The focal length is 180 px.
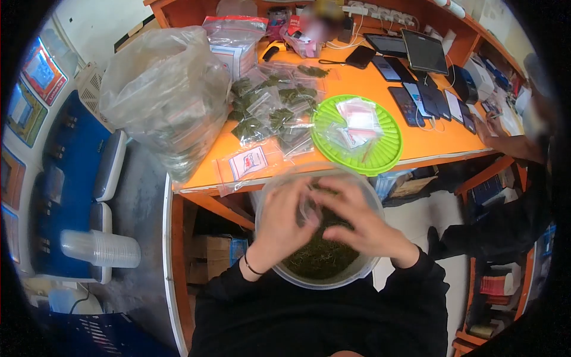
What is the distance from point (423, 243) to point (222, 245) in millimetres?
1366

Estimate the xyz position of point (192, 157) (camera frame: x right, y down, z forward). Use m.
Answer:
(-0.209, -0.045, 0.395)

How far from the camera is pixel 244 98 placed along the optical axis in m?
0.46

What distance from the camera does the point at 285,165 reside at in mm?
396

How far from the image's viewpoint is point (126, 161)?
475 millimetres

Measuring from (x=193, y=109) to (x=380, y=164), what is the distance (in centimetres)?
41.2

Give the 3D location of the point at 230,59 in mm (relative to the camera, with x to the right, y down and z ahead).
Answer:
(-141, -327, 423)

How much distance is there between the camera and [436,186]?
3.062ft

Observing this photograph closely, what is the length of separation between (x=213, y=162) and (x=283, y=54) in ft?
1.57

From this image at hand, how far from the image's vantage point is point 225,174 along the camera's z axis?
1.344 ft

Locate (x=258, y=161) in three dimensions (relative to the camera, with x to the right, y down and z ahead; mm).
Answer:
(-51, -34, 407)

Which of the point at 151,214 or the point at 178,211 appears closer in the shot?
the point at 151,214

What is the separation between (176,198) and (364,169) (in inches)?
19.28

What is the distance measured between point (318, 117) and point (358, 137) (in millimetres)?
113

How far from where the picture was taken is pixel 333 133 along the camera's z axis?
421 mm

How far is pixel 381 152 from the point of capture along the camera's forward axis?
1.293 feet

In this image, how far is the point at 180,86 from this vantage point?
0.22 m

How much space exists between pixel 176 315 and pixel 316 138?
564mm

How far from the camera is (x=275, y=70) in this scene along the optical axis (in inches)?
18.77
